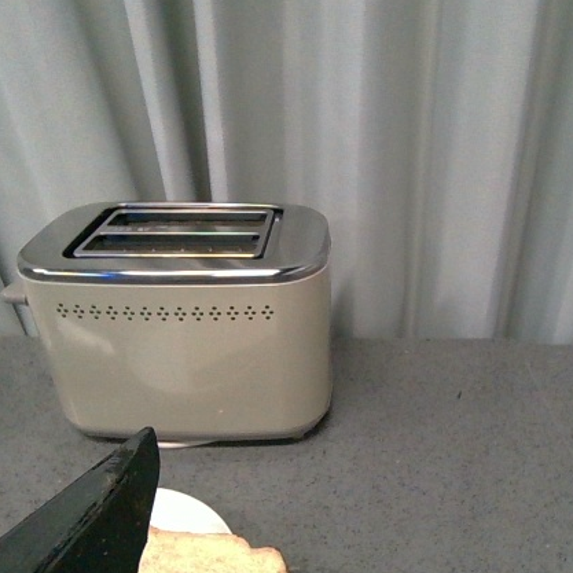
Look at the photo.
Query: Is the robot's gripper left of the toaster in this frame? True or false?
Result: false
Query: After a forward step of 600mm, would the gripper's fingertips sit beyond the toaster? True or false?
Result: true
